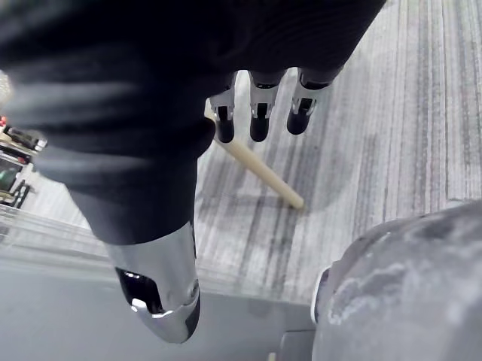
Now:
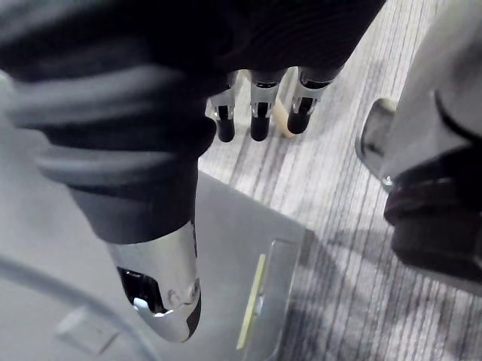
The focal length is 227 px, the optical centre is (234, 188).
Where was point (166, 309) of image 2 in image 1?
on the gripper
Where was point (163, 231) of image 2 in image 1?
on the gripper
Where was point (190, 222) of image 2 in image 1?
on the gripper
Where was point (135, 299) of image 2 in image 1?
on the gripper
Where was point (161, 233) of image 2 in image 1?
on the gripper
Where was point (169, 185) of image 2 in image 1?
on the gripper
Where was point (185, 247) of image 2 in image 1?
on the gripper
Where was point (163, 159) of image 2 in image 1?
on the gripper
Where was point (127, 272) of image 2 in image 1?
on the gripper
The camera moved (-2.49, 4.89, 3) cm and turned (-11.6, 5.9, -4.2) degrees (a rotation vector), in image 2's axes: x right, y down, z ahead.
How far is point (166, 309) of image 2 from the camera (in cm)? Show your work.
Same point in image 1: it moves with the camera, so can't triangulate
Estimated depth ≈ 7.8 cm
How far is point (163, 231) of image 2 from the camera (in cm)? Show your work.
Same point in image 1: it moves with the camera, so can't triangulate
Estimated depth ≈ 6.5 cm
